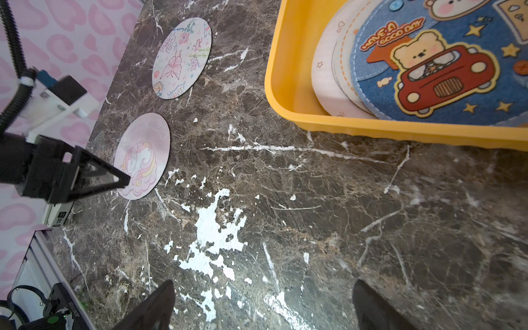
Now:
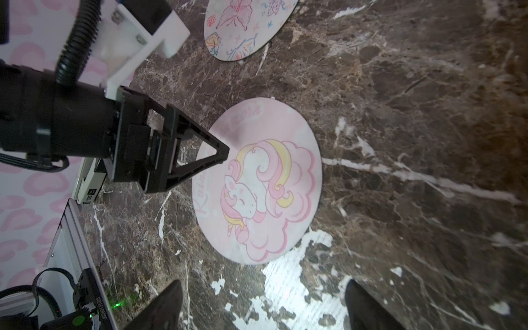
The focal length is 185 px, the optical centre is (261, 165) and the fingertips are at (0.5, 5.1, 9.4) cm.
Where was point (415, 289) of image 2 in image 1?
[265, 203]
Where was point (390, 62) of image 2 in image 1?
[249, 93]
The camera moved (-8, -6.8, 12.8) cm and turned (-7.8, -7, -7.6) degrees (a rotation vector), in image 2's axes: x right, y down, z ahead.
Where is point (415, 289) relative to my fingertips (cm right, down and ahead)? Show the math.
Same point in image 1: (265, 203)
Lens distortion: small
With the camera's turn undone = (265, 203) rotated by (7.8, 7, 7.6) degrees = (284, 179)
Parallax in x = 284 − 415 = -131 px
Pixels from centre = 284 − 261 = 23 px
Depth = (focal length × move right − pixels from centre × move ahead) ÷ parallax = (185 × (-8) − 23 × 12.8) ÷ (-131) = (-1480 − 294.4) ÷ (-131) = -1774.4 ÷ (-131) = 13.5 cm
Right of the camera ≈ 11.3 cm
Down from the camera ≈ 8.5 cm
From the fingertips = (right, down, depth) − fingertips = (11.3, 8.5, 13.5) − (0.5, 5.1, 9.4) = (10.8, 3.4, 4.1) cm
Would the fingertips close on that exact spot? no
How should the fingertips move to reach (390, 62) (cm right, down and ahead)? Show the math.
Same point in image 1: (249, 93)
Lens distortion: small
With the camera's turn undone = (249, 93) rotated by (7.8, 7, 7.6) degrees = (284, 62)
Parallax in x = 284 − 390 = -106 px
Pixels from centre = 284 − 261 = 23 px
Depth = (focal length × move right − pixels from centre × move ahead) ÷ parallax = (185 × (-8) − 23 × 12.8) ÷ (-106) = (-1480 − 294.4) ÷ (-106) = -1774.4 ÷ (-106) = 16.7 cm
Right of the camera ≈ 11.7 cm
Down from the camera ≈ -8.6 cm
From the fingertips = (right, down, depth) − fingertips = (11.7, -8.6, 16.7) − (0.5, 5.1, 9.4) = (11.2, -13.7, 7.3) cm
Would the fingertips close on that exact spot? no
